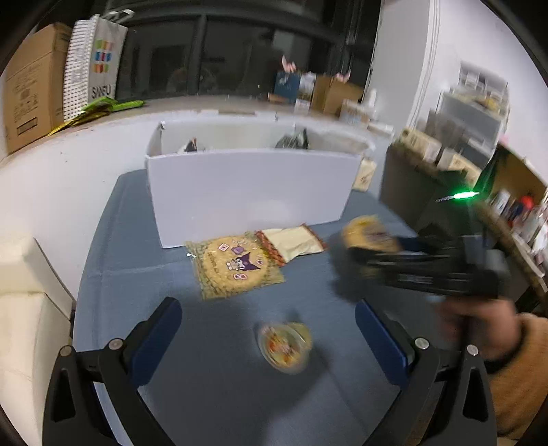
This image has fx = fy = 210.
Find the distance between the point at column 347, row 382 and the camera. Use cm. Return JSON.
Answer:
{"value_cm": 15.3}
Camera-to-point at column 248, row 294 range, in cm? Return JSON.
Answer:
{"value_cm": 21.7}
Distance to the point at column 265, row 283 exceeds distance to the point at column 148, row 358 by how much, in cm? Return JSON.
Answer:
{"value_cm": 16.1}
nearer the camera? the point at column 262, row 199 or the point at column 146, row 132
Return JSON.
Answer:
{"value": "point at column 262, row 199"}
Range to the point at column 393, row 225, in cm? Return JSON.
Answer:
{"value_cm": 38.1}
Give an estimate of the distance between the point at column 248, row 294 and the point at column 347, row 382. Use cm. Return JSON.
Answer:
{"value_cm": 13.7}
